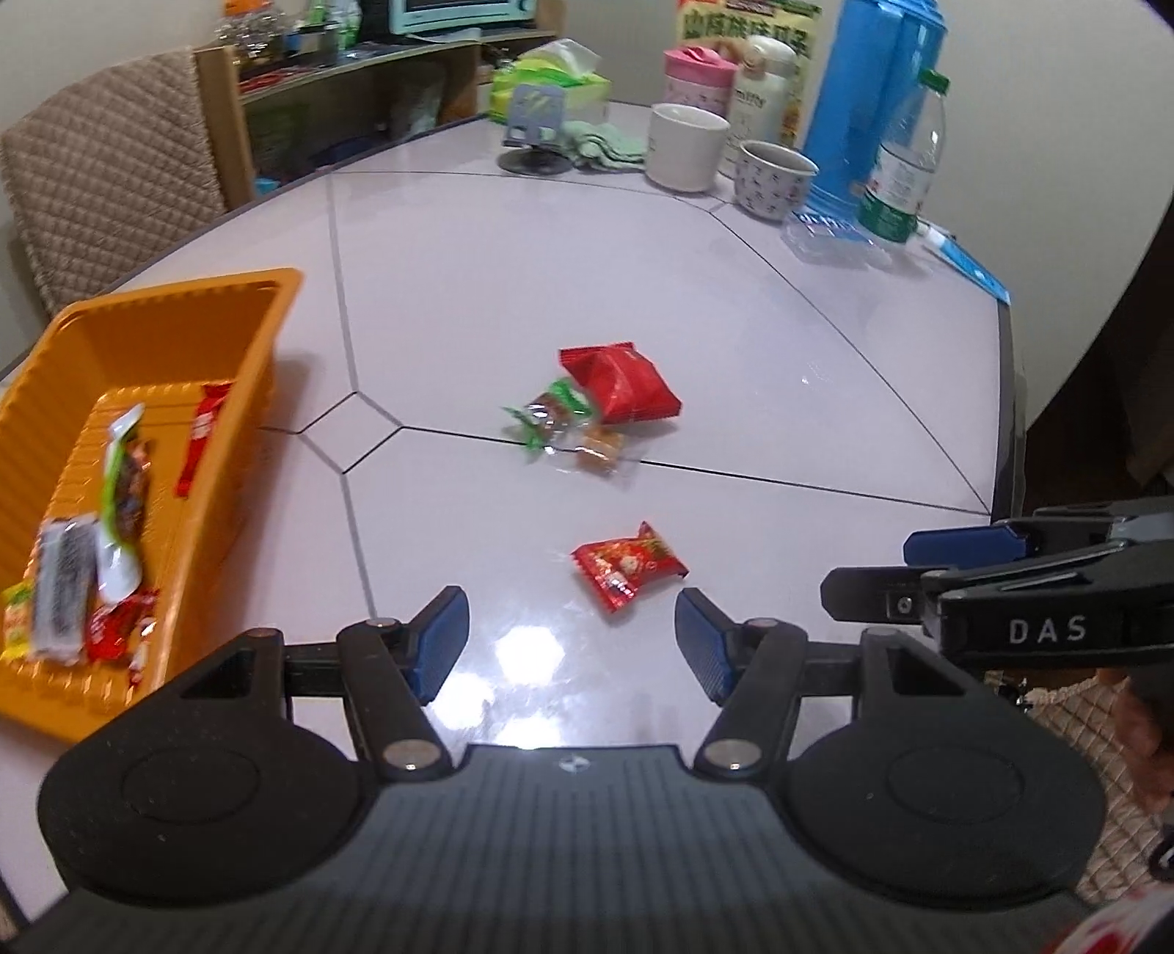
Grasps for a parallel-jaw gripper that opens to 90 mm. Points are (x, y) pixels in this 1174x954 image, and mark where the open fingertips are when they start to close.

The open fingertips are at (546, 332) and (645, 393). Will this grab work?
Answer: No

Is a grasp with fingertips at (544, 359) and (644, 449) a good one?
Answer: Yes

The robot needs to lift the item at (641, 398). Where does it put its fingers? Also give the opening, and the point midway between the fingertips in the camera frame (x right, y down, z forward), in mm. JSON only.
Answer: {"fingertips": [[545, 383], [673, 440]], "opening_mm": 82, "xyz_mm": [19, -30, 311]}

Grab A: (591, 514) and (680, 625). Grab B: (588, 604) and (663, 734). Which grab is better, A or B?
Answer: A

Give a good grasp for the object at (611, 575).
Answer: [[601, 531], [660, 614]]

